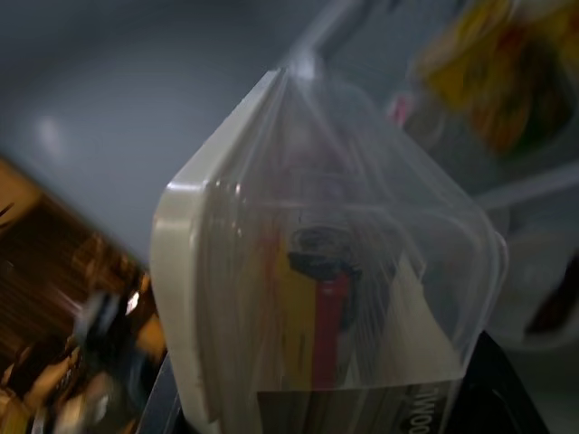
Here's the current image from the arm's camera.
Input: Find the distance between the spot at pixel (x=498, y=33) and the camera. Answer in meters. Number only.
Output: 0.266
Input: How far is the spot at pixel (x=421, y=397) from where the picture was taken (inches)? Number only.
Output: 2.6
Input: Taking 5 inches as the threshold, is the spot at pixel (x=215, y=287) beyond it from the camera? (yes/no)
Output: no
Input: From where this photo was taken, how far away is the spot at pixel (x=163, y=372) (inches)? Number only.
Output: 2.7
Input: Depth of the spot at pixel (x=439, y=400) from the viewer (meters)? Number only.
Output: 0.065
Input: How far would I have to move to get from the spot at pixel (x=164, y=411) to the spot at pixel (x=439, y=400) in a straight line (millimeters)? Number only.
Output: 48
